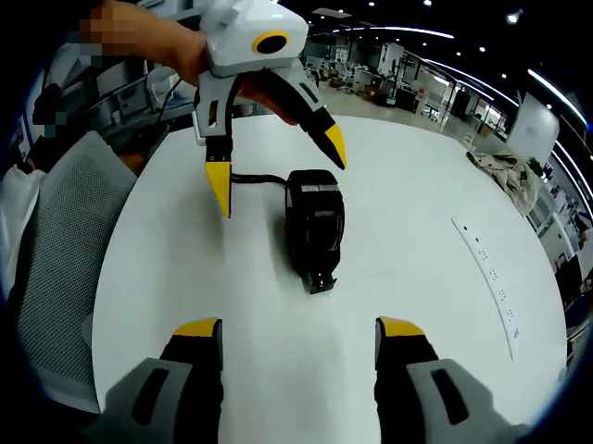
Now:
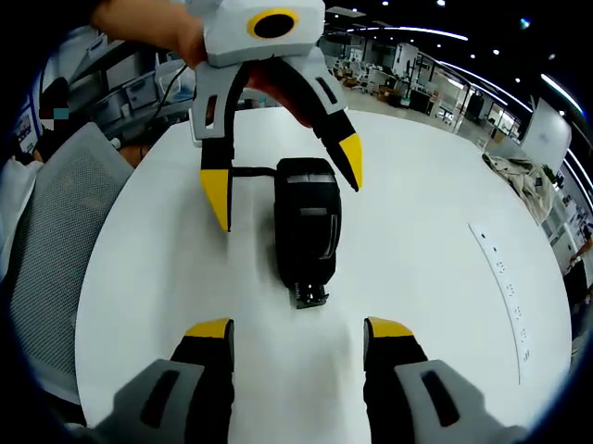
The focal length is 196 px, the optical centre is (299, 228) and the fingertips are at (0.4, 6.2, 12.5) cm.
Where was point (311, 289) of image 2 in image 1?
[320, 277]
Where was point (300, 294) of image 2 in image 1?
[313, 280]
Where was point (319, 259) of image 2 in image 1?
[327, 251]
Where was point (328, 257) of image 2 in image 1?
[335, 249]
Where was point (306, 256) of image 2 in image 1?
[317, 249]
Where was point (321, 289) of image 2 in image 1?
[329, 276]
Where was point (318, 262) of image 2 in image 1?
[326, 253]
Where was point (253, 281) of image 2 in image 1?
[257, 278]
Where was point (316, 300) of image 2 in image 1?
[326, 284]
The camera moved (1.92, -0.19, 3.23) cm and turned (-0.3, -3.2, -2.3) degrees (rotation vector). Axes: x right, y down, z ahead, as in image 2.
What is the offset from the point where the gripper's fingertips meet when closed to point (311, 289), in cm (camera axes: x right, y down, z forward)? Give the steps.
Same point in image 1: (320, 277)
Lens distortion: small
Corrected for the turn = (320, 277) rotated by (0.3, 3.2, 2.3) degrees = (329, 277)
Shift in x = 329 - 311 = 18 px
Pixels from centre = 329 - 299 = 30 px
Depth = (focal length · move right - pixels from centre · move ahead) / shift = (196 · 1.92 - 30 · 3.23) / 18 = (376.32 - 96.9) / 18 = 279.42 / 18 = 15.5 cm
Right of the camera ≈ 0.9 cm
Down from the camera ≈ 5.0 cm
From the fingertips = (right, down, depth) - fingertips = (0.9, 5.0, 15.5) - (0.4, 6.2, 12.5) = (0.5, -1.2, 3.0) cm
Between the fingers? no
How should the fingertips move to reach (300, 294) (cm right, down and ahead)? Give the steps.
Same point in image 1: (313, 280)
Lens distortion: small
Corrected for the turn = (313, 280) rotated by (0.3, 3.2, 2.3) degrees = (322, 280)
Shift in x = 322 - 300 = 22 px
Pixels from centre = 322 - 299 = 23 px
Depth = (focal length · move right - pixels from centre · move ahead) / shift = (196 · 1.92 - 23 · 3.23) / 22 = (376.32 - 74.29) / 22 = 302.03 / 22 = 13.7 cm
Right of the camera ≈ 0.0 cm
Down from the camera ≈ 4.8 cm
From the fingertips = (right, down, depth) - fingertips = (0.0, 4.8, 13.7) - (0.4, 6.2, 12.5) = (-0.4, -1.4, 1.2) cm
Between the fingers? maybe
